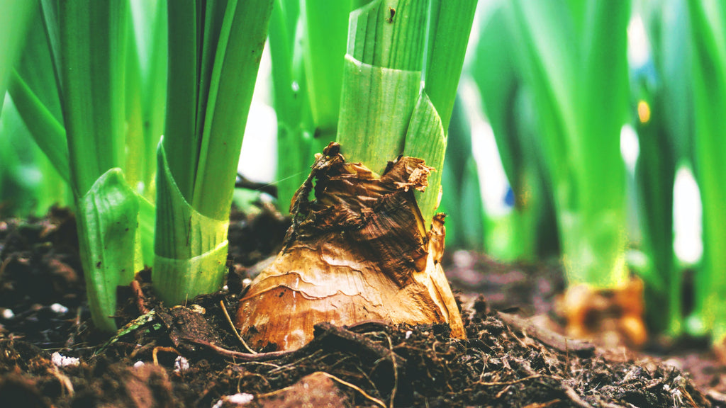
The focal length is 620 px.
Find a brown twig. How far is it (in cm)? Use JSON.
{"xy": [241, 354], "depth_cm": 10.9}
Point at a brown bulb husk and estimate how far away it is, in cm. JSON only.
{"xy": [352, 258], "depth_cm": 12.0}
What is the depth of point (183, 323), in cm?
11.5
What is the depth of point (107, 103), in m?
0.119
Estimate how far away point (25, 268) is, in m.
0.159
